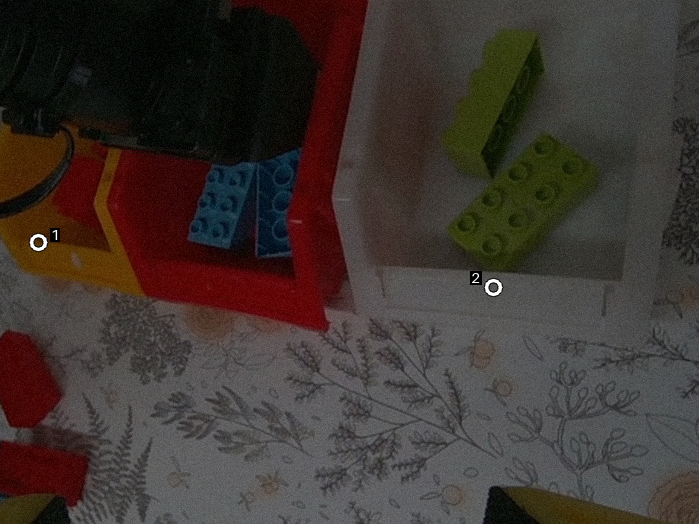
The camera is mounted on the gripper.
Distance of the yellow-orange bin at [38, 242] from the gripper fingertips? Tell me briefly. 34.8 cm in a straight line.
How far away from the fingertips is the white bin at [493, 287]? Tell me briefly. 18.2 cm.
